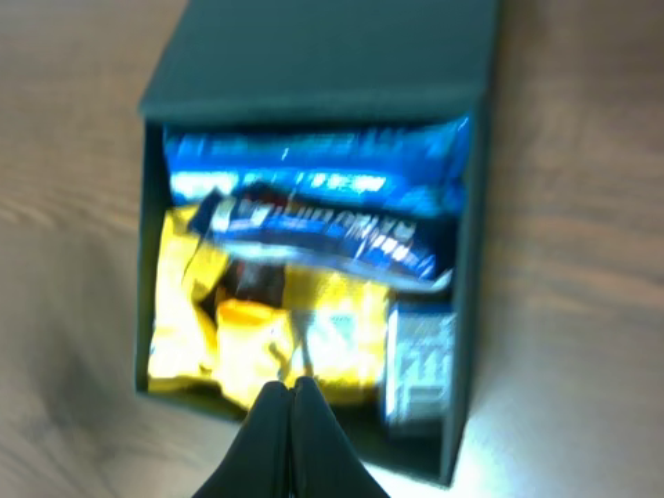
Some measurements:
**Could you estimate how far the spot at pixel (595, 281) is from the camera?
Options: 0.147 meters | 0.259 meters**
0.259 meters

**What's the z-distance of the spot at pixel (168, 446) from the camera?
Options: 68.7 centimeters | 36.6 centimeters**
36.6 centimeters

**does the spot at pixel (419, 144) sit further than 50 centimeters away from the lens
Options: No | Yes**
No

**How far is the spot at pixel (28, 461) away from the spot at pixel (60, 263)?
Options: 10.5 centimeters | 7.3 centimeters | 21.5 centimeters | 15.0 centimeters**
21.5 centimeters

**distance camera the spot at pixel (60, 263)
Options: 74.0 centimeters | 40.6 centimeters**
40.6 centimeters

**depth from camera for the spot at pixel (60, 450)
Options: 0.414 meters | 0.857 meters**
0.414 meters

